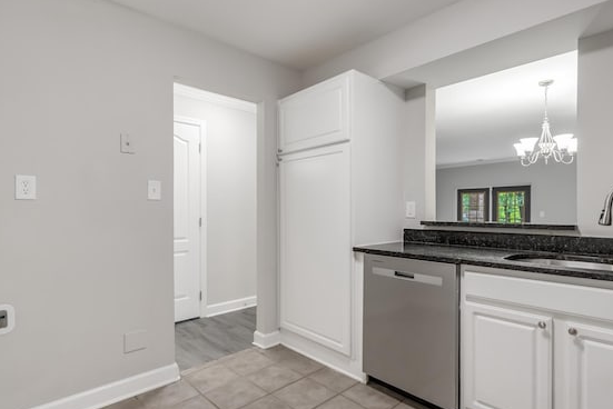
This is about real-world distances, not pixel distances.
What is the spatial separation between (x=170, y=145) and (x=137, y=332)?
4.07ft

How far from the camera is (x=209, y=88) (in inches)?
101

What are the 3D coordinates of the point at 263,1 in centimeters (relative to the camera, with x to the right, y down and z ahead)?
(-26, -123, 210)

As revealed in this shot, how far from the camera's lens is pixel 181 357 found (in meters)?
2.63

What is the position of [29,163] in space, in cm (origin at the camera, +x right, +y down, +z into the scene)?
(-145, -21, 182)

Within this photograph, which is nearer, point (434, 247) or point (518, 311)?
point (518, 311)

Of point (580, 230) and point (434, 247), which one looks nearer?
point (580, 230)

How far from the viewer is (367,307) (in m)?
2.18

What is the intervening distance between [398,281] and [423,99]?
4.71 ft

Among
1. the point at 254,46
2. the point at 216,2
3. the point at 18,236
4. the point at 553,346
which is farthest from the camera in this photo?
the point at 254,46

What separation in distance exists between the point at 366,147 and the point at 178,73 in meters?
1.39

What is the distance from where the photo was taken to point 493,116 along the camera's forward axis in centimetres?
475

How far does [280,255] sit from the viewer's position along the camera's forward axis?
2.85 m

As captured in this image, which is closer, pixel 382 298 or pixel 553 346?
pixel 553 346

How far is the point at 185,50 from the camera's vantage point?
2.41 meters

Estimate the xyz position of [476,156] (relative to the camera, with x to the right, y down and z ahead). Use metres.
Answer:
(4.10, -1.15, 8.02)

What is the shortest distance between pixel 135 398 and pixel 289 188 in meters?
1.75

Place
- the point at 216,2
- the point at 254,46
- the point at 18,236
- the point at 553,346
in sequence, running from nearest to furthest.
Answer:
the point at 553,346 < the point at 18,236 < the point at 216,2 < the point at 254,46

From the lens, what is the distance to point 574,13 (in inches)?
64.7

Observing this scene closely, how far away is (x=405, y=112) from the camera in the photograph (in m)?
2.67

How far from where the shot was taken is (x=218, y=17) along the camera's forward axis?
2.27 meters

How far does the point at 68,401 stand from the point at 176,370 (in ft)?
1.95

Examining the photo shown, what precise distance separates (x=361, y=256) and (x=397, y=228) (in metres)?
0.53
